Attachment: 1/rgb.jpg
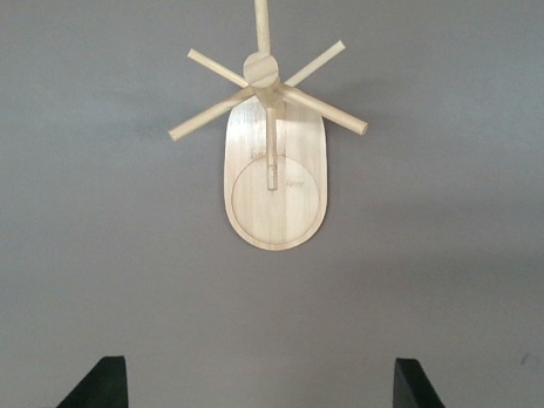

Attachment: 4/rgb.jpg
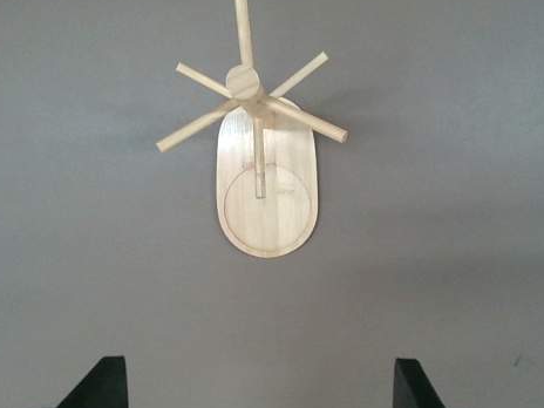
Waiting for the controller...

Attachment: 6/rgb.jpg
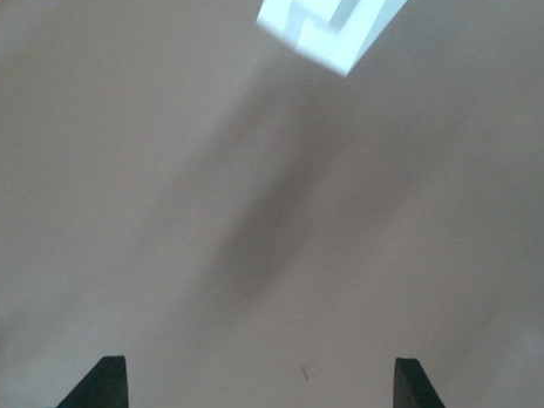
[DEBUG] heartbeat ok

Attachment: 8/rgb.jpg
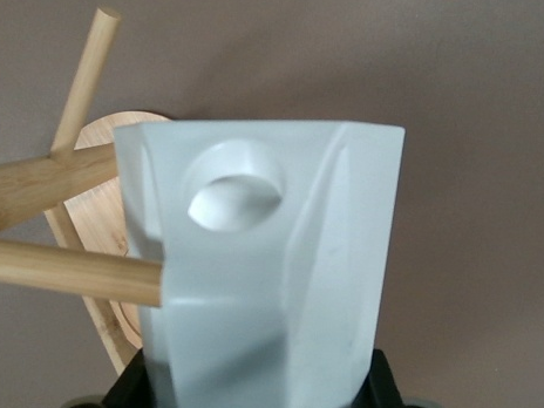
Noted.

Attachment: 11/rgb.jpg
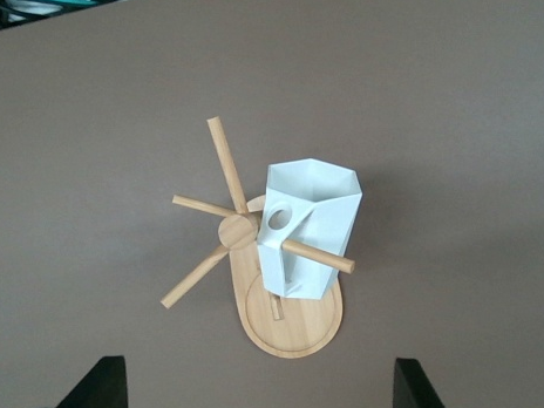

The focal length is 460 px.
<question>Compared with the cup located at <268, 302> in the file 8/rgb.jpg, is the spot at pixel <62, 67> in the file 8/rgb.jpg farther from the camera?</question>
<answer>yes</answer>
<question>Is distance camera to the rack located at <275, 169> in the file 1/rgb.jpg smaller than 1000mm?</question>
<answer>yes</answer>
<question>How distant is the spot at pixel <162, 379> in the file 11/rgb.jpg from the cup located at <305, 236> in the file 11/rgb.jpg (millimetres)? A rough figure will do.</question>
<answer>386mm</answer>
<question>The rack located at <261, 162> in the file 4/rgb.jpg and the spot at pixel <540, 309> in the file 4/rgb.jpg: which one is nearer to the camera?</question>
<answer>the rack located at <261, 162> in the file 4/rgb.jpg</answer>
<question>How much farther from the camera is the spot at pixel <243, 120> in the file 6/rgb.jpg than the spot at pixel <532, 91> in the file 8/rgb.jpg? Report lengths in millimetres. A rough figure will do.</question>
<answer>252mm</answer>
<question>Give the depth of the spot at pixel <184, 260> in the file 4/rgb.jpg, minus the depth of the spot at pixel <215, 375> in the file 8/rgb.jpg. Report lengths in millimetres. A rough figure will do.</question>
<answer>545mm</answer>
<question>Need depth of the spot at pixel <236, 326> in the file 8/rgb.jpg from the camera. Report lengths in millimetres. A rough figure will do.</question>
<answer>93mm</answer>
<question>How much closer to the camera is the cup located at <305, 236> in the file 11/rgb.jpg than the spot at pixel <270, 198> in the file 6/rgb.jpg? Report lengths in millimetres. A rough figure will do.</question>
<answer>267mm</answer>
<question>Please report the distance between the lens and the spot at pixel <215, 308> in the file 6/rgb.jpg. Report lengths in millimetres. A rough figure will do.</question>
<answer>603mm</answer>
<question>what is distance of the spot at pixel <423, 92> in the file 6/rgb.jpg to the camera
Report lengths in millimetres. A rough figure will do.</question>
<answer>655mm</answer>
